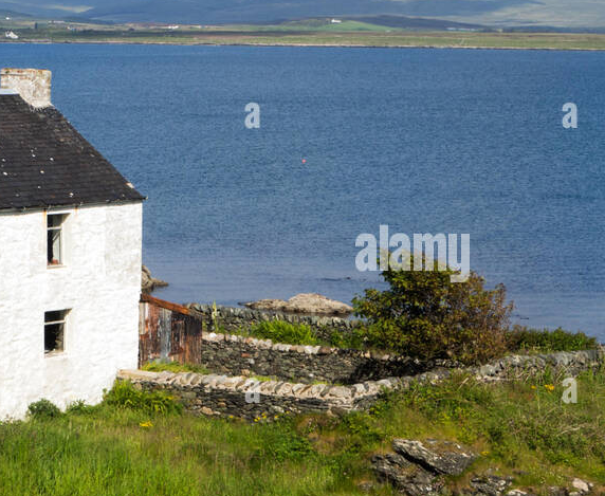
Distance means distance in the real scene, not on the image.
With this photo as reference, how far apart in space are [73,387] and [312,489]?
883 centimetres

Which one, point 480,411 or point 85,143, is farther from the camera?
point 85,143

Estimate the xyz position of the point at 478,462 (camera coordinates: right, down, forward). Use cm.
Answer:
(365, 446, 2732)

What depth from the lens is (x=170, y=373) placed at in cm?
3382

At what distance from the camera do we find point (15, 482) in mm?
25510

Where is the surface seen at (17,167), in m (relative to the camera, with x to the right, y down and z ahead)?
(-6.90, -1.94, 33.20)

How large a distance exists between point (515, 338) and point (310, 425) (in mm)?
7823

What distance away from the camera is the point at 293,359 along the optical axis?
117 ft

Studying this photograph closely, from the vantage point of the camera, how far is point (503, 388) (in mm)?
30517

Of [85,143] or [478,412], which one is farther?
[85,143]

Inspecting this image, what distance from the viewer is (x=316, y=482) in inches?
1063

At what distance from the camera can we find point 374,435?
92.0 feet

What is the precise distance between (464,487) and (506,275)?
124 ft

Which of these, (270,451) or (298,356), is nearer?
(270,451)

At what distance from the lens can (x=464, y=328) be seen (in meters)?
32.6

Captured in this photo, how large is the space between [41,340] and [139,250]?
3.65 meters

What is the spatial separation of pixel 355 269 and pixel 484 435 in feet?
120

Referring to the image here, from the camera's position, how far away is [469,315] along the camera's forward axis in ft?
108

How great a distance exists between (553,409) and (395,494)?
466 cm

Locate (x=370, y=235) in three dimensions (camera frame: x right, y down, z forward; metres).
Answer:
(3.77, -0.69, 73.60)

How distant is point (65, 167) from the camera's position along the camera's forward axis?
34.1 metres
